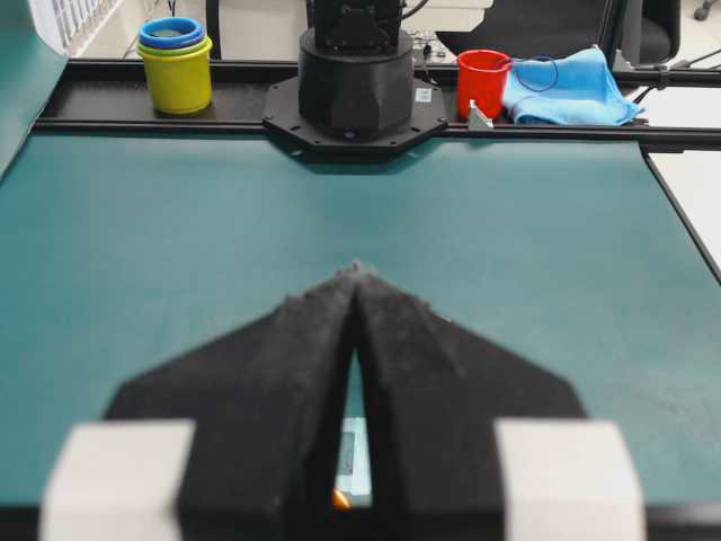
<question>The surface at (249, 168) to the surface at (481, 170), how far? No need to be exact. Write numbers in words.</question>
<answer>Twenty-five centimetres.</answer>
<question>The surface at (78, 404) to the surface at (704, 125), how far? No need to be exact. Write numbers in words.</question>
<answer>Eighty-one centimetres.</answer>
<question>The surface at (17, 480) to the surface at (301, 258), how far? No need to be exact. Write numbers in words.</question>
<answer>Twenty-nine centimetres.</answer>
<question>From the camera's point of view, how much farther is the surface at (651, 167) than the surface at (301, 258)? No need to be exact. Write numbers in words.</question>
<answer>Sixteen centimetres.</answer>
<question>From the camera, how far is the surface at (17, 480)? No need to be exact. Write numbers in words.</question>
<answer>Forty-one centimetres.</answer>
